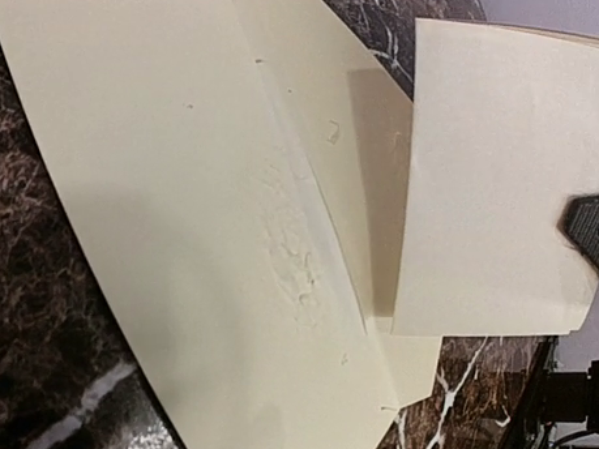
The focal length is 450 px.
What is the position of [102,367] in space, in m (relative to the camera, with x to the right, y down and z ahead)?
(-0.051, 0.037, 0.104)

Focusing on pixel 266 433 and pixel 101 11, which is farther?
pixel 266 433

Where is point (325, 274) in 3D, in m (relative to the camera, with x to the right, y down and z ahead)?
(0.010, 0.020, 0.176)

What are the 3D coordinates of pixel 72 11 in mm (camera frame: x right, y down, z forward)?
(-64, -64, 109)

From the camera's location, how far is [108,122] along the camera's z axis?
0.12m

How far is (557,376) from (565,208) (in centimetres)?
42.0

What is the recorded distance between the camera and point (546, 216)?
16.3 centimetres

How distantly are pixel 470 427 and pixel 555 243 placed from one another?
192 mm

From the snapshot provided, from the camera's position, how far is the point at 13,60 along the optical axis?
0.10 metres

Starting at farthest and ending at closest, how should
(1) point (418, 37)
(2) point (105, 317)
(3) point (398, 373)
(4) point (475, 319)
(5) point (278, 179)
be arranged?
(3) point (398, 373), (4) point (475, 319), (5) point (278, 179), (1) point (418, 37), (2) point (105, 317)

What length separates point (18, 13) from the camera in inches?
3.79

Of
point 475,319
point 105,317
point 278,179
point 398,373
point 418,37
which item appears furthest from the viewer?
point 398,373

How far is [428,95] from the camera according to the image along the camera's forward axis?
0.15 meters

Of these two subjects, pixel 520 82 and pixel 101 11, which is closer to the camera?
pixel 101 11

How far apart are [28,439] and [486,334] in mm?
184

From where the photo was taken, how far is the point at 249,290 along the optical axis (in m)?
0.14

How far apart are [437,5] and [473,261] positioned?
1.004 feet

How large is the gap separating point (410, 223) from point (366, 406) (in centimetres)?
8.4

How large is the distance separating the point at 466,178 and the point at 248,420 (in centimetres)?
11.6

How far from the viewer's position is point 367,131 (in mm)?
217

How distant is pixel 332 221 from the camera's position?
0.603 feet

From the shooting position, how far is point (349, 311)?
0.18m

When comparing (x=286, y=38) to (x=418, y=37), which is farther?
(x=286, y=38)
